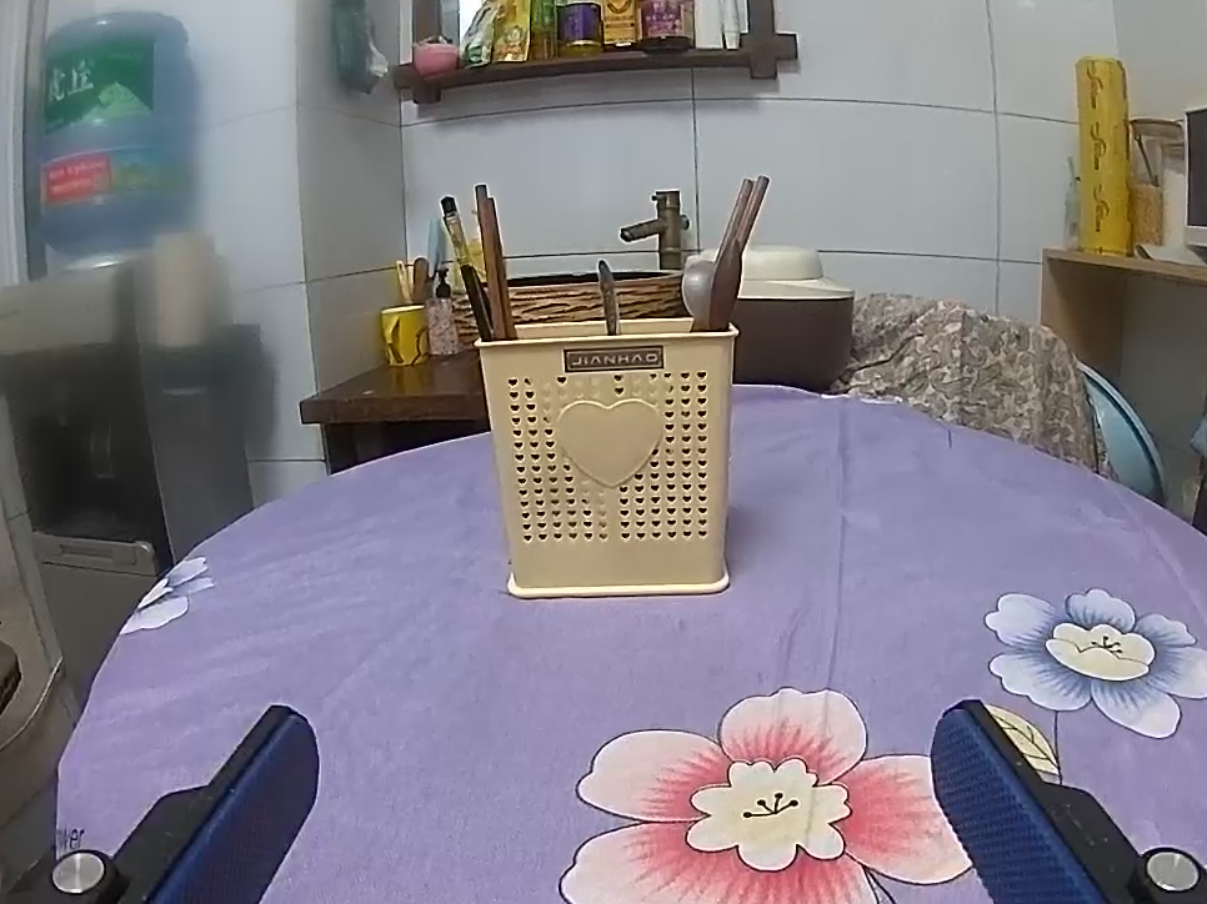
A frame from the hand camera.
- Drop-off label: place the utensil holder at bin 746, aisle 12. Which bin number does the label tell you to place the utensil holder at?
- The label says bin 746.
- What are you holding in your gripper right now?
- I'm not holding anything; my gripper is open and empty.
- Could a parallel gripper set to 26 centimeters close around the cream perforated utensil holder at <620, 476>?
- Yes
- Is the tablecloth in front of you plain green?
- No, it's purple with flowers.
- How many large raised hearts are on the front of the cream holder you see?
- There is one large raised heart on the front.
